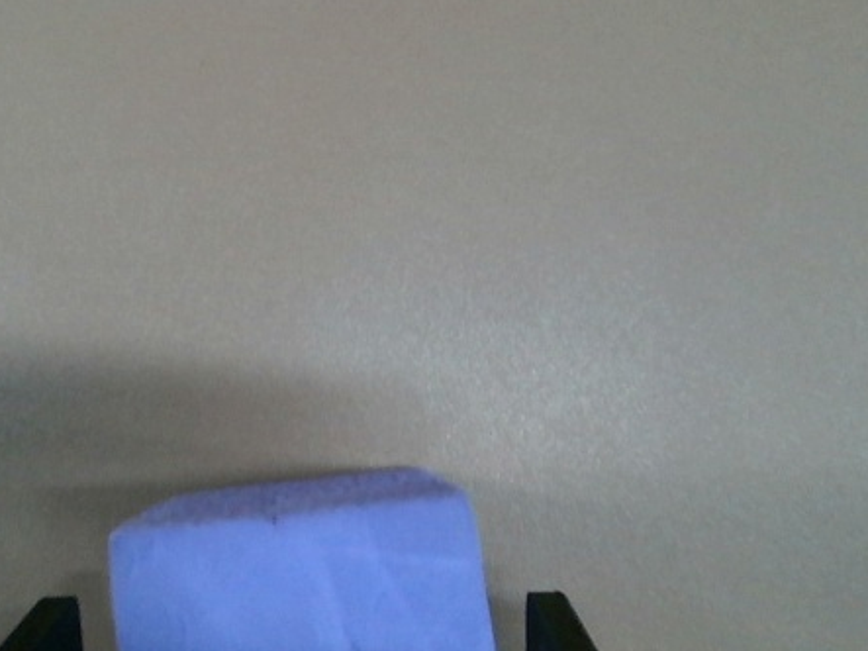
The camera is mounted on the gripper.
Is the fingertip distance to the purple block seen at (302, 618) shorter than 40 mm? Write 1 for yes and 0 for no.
0

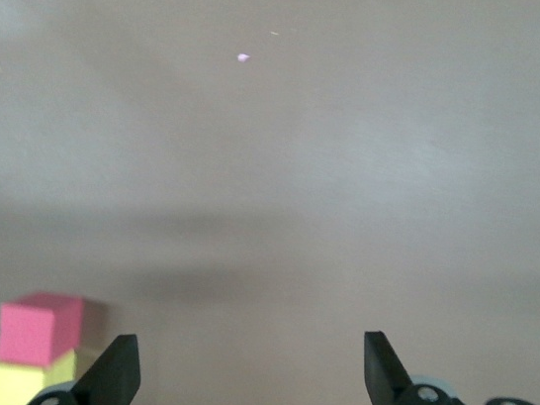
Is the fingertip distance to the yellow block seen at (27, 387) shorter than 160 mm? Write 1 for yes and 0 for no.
0

